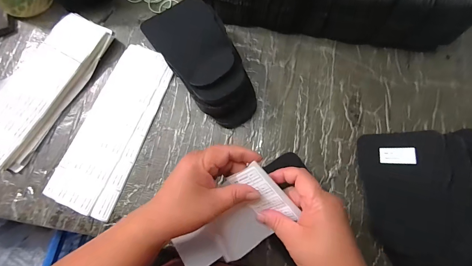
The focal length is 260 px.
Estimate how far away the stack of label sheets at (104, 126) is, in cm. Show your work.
Edges: (153, 50), (72, 210)
True span ~ 28.3 cm
Span in pixels = sqrt((153 - 72)**2 + (210 - 50)**2) = 179 px
Distance from the camera = focal length * true span / span in pixels = 260 * 28.3 / 179 = 41.1 cm
